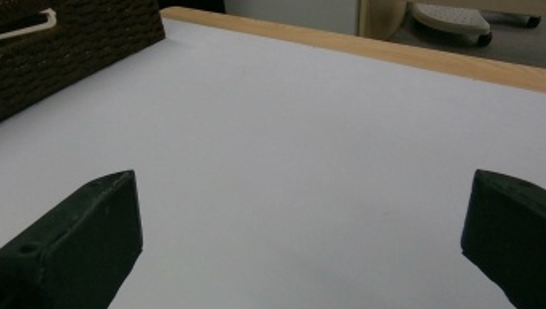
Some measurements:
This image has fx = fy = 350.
[INFO] the surface at x=522, y=219 or the surface at x=241, y=277 nearer camera: The surface at x=522, y=219.
[INFO] the surface at x=429, y=61 or the surface at x=101, y=264 nearer camera: The surface at x=101, y=264.
[INFO] the surface at x=12, y=58 or the surface at x=492, y=198 nearer camera: The surface at x=492, y=198.
[INFO] the surface at x=212, y=284 depth (from camera): 0.225 meters.
